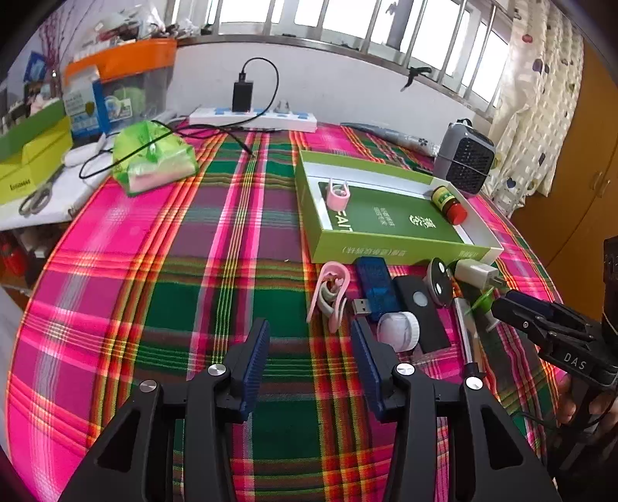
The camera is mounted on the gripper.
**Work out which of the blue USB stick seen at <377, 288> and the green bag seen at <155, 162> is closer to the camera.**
Looks like the blue USB stick.

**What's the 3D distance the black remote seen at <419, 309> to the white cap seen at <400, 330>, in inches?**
My estimate is 1.2 inches.

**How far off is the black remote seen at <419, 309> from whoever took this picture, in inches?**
That's 6.0 inches.

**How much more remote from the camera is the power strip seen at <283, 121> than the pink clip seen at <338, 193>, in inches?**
Roughly 5.9 inches farther from the camera.

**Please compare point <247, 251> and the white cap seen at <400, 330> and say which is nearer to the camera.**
The white cap seen at <400, 330> is in front.

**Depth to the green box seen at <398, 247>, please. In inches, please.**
It's 7.3 inches away.

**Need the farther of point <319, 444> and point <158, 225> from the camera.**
Looks like point <158, 225>.

